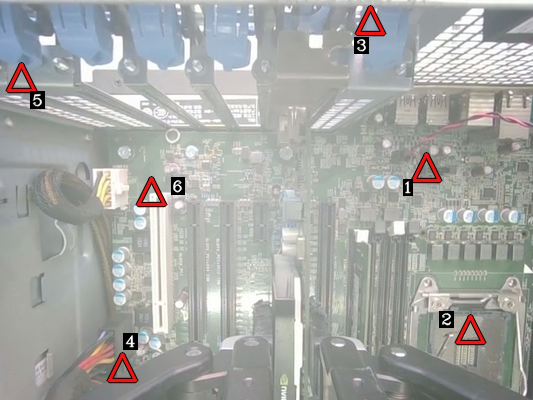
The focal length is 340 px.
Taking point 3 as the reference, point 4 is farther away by 4.4 inches.
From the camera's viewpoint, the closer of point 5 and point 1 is point 5.
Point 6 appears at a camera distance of 8.4 inches.
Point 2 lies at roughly 8.7 inches from the camera.
